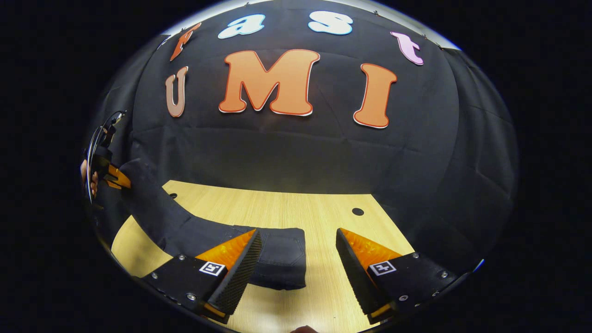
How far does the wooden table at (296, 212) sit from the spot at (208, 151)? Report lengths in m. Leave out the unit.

0.49

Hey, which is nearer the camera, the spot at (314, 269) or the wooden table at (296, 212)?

spot at (314, 269)

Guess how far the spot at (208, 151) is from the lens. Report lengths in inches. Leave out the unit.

23

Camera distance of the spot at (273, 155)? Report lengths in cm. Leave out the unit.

59

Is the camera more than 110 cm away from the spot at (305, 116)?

no

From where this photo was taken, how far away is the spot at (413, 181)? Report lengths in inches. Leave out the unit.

24

